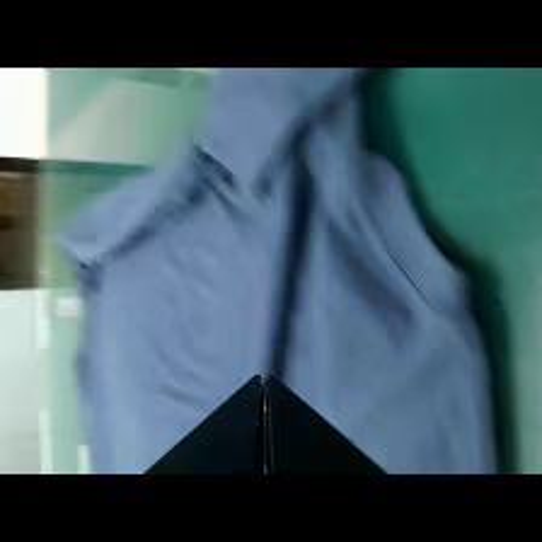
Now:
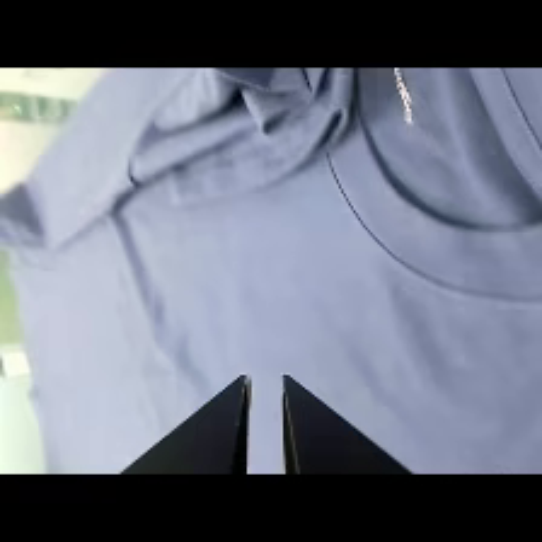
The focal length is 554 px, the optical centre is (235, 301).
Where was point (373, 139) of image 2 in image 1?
moved
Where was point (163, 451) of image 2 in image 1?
on the gripper
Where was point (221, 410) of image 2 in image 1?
on the gripper
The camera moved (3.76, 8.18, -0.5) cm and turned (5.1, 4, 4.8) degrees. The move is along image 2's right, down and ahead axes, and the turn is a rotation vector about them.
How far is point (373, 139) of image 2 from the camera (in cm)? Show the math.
In image 1: it moved, so can't triangulate
Depth by eye ≈ 25.1 cm
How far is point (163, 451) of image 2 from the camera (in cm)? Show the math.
In image 1: it moves with the camera, so can't triangulate
Depth by eye ≈ 11.5 cm
